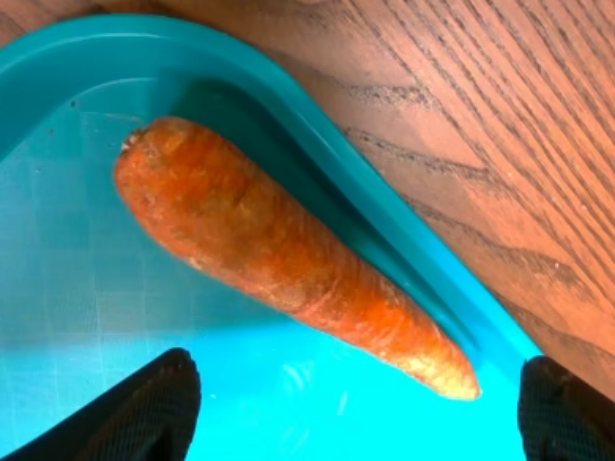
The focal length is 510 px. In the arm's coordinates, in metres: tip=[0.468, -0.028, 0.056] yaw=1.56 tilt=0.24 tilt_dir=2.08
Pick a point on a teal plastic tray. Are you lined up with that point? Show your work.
Teal plastic tray: pixel (32, 299)
Spot straight below the gripper: (332, 298)
Error right in the image ≈ -0.077 m
Error up in the image ≈ -0.009 m
Image right, in the arm's axes = (cos(yaw), sin(yaw)) = (cos(1.56), sin(1.56)) = (0.011, 1.000)
Image up, in the arm's axes = (-sin(yaw), cos(yaw)) = (-1.000, 0.011)
Move = error right × image right + error up × image up = -0.077 × (0.011, 1.000) + (-0.009) × (-1.000, 0.011) = (0.008, -0.077) m
Target = tip + move = (0.468, -0.028) + (0.008, -0.077) = (0.476, -0.105) m
Length of the move = √(0.008² + (-0.077)²) = 0.077 m
Lined up (within 0.02 m)? 0.077 ≥ 0.02, so no
